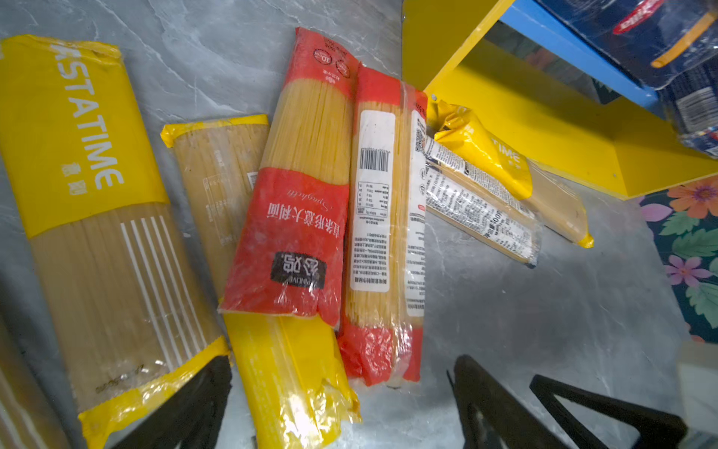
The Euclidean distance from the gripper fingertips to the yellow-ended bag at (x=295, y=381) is 10.7 cm.
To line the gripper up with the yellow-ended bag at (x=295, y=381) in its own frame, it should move 3.4 cm to the left and 8.6 cm down.
